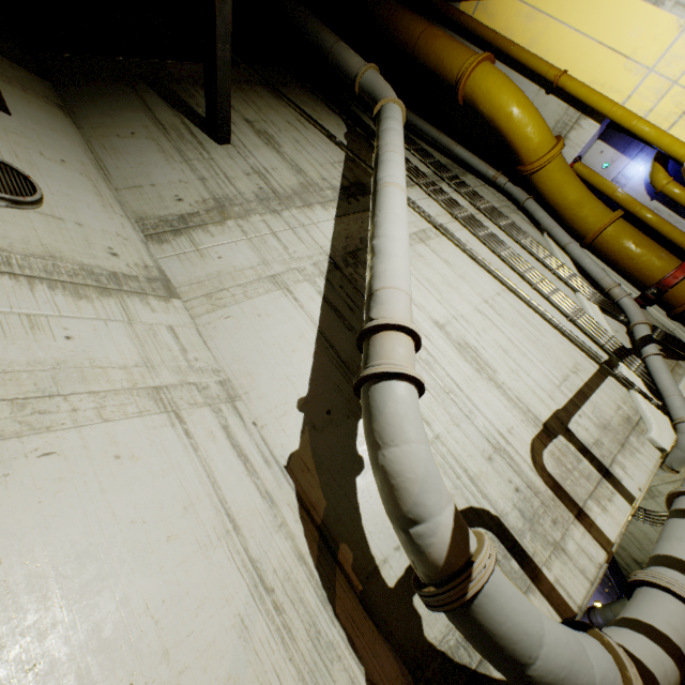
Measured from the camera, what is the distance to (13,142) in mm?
4160

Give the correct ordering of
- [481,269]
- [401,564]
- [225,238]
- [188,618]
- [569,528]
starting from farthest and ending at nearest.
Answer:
[481,269] > [225,238] > [569,528] > [401,564] > [188,618]

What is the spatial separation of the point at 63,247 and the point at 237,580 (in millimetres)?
3552

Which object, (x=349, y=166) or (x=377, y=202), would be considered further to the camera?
(x=349, y=166)

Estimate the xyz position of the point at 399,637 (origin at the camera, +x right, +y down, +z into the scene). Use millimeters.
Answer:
(488, 2514, 2920)

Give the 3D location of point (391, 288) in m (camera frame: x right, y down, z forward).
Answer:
(0.50, -0.56, 3.53)

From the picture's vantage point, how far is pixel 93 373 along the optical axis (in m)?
2.75

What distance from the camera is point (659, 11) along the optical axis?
19.0 feet

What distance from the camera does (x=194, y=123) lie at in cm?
667

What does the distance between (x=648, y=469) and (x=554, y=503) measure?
1847 mm

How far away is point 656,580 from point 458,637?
2.04 meters

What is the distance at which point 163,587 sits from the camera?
2.07 metres

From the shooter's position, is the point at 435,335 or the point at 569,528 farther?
the point at 435,335

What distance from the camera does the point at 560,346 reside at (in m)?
5.75

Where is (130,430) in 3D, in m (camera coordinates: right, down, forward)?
(-1.63, 0.68, 2.62)

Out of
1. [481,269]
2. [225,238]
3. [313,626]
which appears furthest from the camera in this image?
[481,269]

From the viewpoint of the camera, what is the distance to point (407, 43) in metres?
7.82

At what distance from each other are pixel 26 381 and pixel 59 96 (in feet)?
21.3

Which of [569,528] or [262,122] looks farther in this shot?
[262,122]

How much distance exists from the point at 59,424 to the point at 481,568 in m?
2.97

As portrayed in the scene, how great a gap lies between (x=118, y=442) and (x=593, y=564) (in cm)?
486

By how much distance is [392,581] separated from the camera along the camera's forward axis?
3.14m

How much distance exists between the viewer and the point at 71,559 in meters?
1.88
